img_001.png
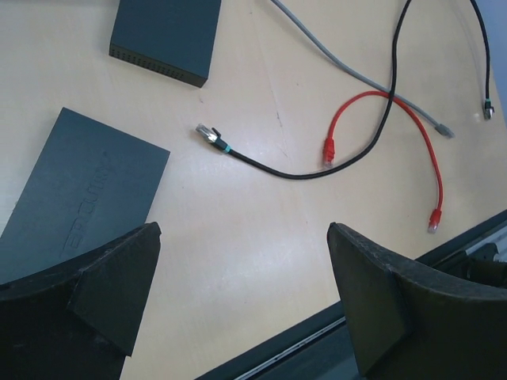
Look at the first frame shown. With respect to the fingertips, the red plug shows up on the right side of the frame.
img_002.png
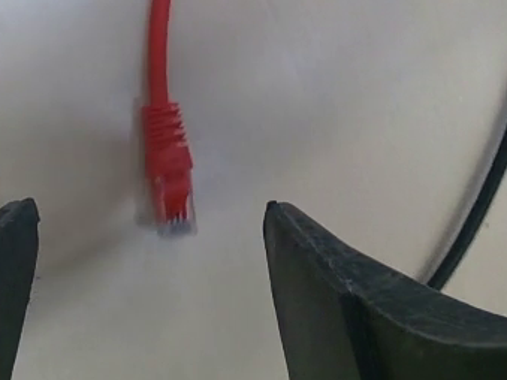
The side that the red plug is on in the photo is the left.
